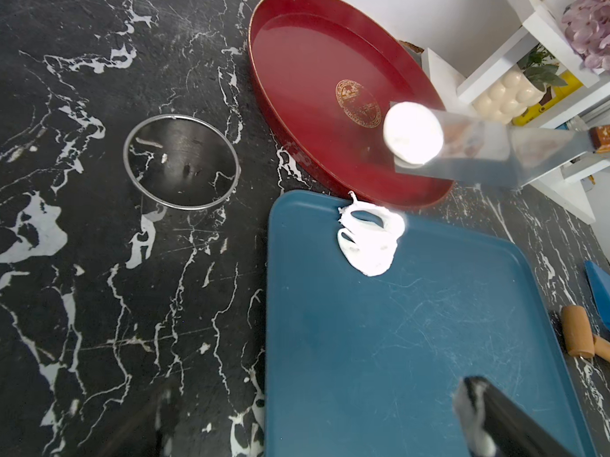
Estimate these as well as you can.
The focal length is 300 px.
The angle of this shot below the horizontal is 54 degrees.
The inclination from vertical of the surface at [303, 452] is 89 degrees.
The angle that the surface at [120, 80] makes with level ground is 0 degrees.
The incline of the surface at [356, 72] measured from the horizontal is 1 degree.
